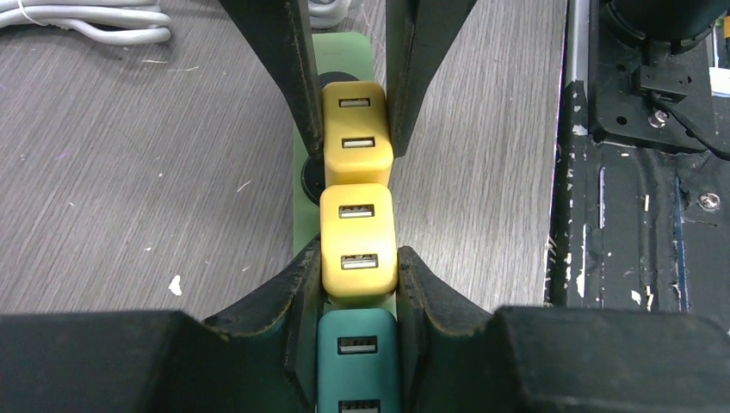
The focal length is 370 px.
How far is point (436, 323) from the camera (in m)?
0.07
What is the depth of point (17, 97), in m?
0.23
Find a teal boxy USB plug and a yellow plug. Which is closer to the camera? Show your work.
Teal boxy USB plug: at (358, 369), depth ≈ 10.9 cm
Yellow plug: at (358, 148), depth ≈ 14.0 cm
Comparison: 10.9 < 14.0
Answer: teal boxy USB plug
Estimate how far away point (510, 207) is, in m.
0.21
